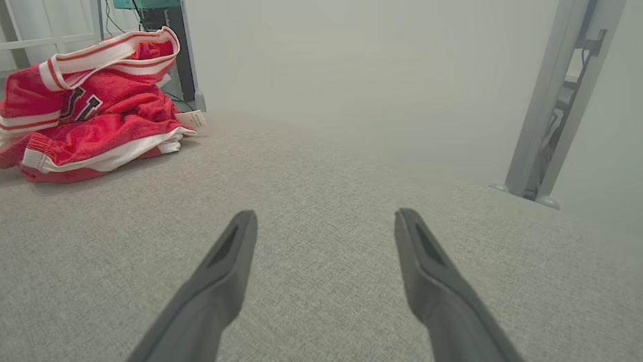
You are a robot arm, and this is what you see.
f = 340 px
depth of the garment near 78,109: 352 millimetres.
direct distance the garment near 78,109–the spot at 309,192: 260 millimetres.
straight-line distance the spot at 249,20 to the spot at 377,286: 836 millimetres.
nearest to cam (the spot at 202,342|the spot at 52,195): The spot at 202,342.
